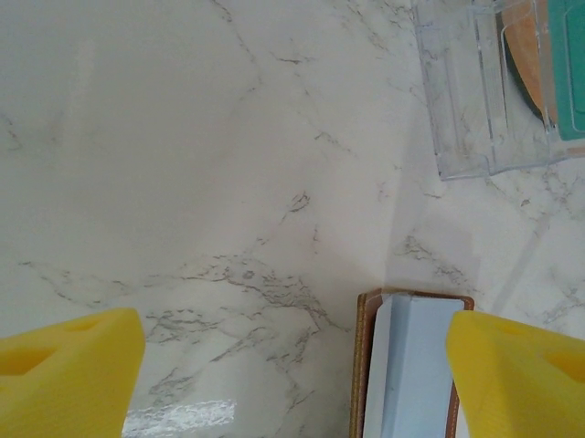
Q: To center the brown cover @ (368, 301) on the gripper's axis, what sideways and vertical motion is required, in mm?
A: The alignment correction needed for the brown cover @ (368, 301) in gripper coordinates is 41 millimeters right and 68 millimeters down.
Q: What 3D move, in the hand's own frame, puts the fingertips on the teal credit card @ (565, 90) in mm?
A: Go 164 millimeters right, 33 millimeters up and 162 millimeters forward.
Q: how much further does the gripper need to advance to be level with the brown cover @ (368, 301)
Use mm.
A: 85 millimeters.
